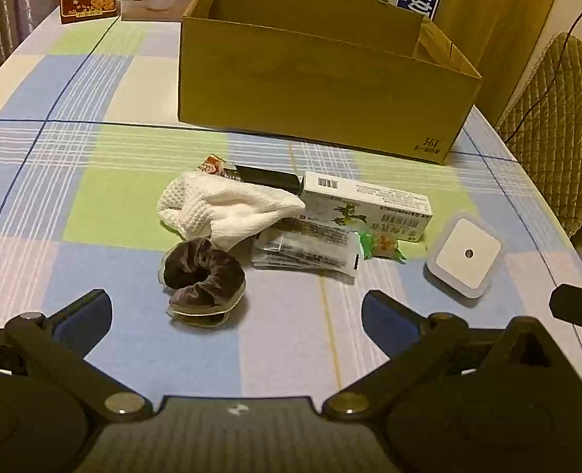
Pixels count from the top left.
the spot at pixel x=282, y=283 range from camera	304 millimeters
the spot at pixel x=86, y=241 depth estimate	281 millimeters
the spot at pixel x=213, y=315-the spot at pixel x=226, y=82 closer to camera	The spot at pixel x=213, y=315
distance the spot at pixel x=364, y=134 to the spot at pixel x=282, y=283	216 millimeters
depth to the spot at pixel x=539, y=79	814 millimeters
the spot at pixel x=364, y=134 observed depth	425 millimeters
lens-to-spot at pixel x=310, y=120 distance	408 millimeters
